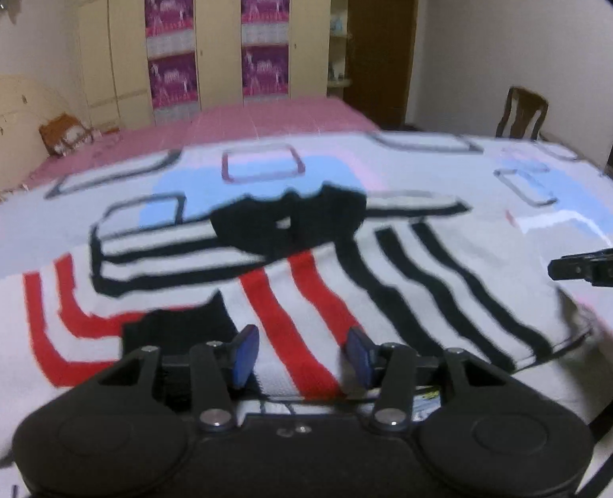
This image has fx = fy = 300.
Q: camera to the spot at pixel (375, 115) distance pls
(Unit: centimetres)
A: 302.0 centimetres, roughly.
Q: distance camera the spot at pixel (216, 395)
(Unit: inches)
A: Depth: 2.6 inches.
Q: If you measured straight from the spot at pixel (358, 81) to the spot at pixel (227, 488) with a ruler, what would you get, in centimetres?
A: 327.4 centimetres or so.
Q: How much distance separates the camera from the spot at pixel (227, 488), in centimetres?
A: Depth: 3.7 centimetres.
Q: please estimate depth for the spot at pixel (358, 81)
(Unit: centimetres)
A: Looks like 271.3 centimetres.
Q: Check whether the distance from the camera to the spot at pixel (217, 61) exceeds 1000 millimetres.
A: Yes
